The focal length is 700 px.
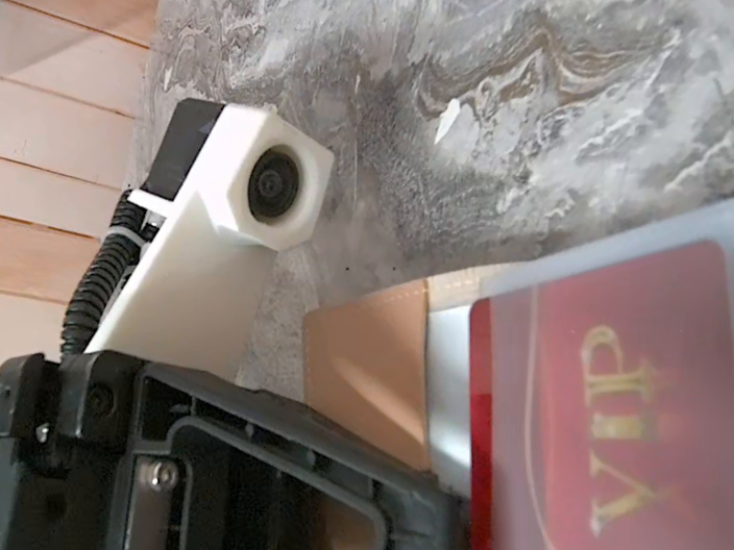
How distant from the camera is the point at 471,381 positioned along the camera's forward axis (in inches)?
5.56

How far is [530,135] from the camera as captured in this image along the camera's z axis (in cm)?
17.5

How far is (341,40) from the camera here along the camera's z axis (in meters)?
0.275

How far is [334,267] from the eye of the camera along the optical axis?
250mm

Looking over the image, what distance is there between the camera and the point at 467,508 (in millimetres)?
140

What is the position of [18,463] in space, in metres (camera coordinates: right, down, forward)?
(-0.078, 0.039, 0.148)

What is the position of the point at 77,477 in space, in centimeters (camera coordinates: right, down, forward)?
(-6.7, 4.3, 15.4)

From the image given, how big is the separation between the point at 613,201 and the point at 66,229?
2.028 feet

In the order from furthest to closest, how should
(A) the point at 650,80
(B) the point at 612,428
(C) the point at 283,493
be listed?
1. (C) the point at 283,493
2. (A) the point at 650,80
3. (B) the point at 612,428

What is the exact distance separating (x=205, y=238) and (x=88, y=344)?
0.139 feet

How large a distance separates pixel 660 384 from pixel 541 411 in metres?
0.024

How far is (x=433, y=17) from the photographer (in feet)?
0.726

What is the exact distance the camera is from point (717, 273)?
9.9 centimetres

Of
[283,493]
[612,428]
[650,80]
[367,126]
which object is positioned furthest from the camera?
[367,126]

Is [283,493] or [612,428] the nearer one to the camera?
[612,428]

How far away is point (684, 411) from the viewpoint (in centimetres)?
10.0

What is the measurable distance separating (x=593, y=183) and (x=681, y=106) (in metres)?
0.022

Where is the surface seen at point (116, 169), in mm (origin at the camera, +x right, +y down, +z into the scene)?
(-256, -100, 678)

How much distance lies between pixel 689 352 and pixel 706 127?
0.054 meters

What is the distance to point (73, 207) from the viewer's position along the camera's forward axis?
66.1 cm

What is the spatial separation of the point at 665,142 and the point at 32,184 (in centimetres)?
62.9

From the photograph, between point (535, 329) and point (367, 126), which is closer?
point (535, 329)
